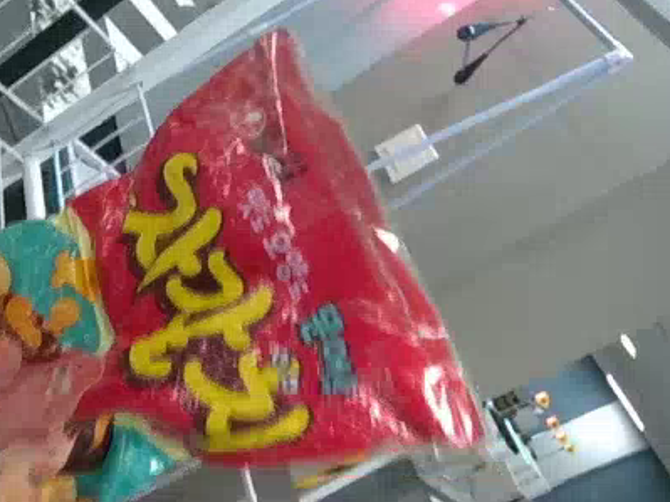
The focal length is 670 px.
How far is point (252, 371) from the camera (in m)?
0.225
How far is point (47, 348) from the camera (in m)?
0.256
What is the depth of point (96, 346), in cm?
25.8
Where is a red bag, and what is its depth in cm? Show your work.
Pixel: (279, 333)
Edge pixels: (103, 373), (386, 230)
Size in the image = √((386 − 103)² + (373 − 230)²) = 317 px
True size ≈ 11.7 cm
Distance = focal length × true size ÷ size in the image = 670 × 11.7 ÷ 317 = 24.7 cm
